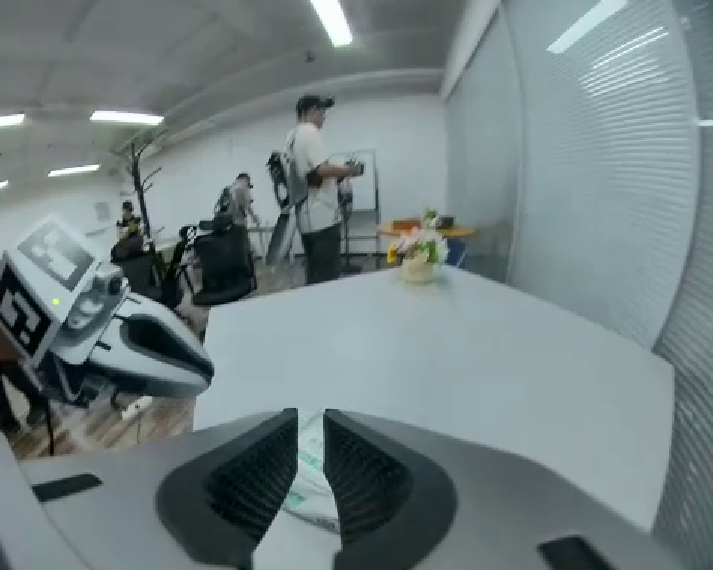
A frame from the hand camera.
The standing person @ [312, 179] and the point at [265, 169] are 3.3 m apart.
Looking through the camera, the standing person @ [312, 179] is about 1.5 m away.
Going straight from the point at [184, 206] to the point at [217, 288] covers 4.3 m.
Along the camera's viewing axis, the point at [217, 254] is 2.1 m out.
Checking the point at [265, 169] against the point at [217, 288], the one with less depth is the point at [217, 288].
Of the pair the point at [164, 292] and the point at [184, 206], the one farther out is the point at [184, 206].
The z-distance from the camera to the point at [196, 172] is 4.2 m.
